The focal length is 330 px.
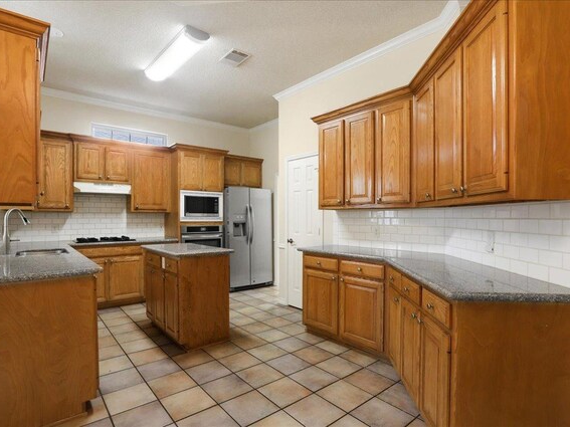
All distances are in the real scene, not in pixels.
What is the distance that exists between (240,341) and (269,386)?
36.7 inches

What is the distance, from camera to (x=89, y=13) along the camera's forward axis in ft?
9.52

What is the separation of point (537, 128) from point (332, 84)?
2912 millimetres

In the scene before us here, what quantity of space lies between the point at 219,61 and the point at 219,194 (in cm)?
232

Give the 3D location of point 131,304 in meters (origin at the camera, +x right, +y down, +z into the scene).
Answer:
(-2.26, 1.34, 4.75)

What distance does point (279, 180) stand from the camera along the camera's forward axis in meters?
4.78

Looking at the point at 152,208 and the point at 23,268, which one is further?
the point at 152,208

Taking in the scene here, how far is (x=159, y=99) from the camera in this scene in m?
5.12

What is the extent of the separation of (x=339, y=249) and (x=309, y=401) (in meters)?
1.56

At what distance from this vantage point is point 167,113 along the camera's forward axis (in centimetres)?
575

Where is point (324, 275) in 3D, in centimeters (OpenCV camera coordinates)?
(40, 64, 335)

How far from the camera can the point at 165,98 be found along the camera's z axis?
16.7 feet

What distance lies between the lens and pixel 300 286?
4476mm

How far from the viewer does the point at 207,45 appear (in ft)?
11.4

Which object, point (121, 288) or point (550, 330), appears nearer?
point (550, 330)

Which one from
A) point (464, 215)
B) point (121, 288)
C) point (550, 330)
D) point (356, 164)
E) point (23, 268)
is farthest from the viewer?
point (121, 288)

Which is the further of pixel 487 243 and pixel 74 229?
pixel 74 229

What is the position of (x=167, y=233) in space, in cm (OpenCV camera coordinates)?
(-202, 35, 555)

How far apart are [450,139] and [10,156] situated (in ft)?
9.18

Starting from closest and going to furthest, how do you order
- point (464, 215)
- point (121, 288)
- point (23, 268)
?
point (23, 268) → point (464, 215) → point (121, 288)

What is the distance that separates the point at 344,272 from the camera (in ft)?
10.3

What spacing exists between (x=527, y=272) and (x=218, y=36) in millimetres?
3319

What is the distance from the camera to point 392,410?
2.17m
